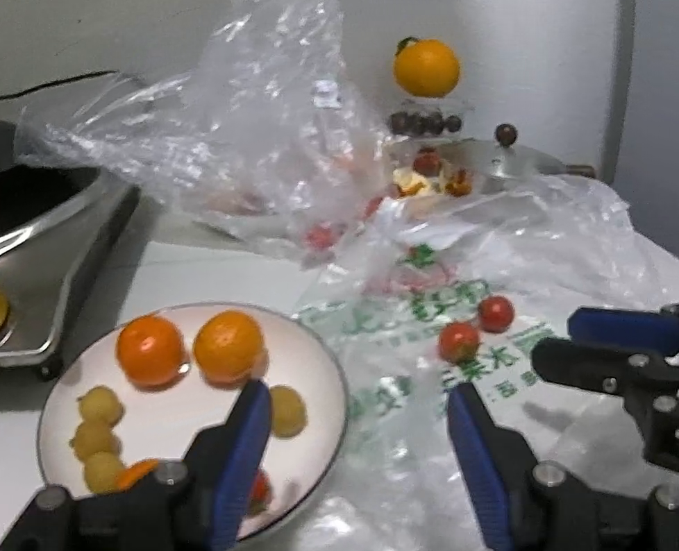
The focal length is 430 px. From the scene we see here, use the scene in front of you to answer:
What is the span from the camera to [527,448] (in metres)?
0.080

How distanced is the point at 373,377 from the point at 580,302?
0.613 feet

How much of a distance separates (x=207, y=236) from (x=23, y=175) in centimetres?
22.2

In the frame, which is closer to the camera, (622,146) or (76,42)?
(76,42)

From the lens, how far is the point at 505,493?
67 millimetres

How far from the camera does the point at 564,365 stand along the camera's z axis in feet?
0.452

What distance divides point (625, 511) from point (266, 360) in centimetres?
22.9

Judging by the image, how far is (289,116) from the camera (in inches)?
14.40

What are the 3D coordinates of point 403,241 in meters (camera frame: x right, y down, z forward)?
(0.048, -0.026, 0.322)

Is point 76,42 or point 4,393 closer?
point 4,393

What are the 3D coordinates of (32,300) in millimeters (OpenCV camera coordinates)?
(-189, 14, 212)

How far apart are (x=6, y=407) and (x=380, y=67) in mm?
676

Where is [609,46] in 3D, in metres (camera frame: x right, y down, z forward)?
(0.603, -0.527, 0.717)

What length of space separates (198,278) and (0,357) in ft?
0.676

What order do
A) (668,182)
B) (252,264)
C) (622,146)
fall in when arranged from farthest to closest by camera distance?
1. (622,146)
2. (668,182)
3. (252,264)

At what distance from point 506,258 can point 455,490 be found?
0.212 metres

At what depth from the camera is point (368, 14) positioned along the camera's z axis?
591mm

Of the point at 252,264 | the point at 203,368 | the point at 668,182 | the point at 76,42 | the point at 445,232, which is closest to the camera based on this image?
the point at 203,368

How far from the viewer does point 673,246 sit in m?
0.543

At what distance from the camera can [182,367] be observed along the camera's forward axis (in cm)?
26.0

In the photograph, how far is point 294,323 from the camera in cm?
26.3

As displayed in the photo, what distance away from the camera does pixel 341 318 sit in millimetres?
300
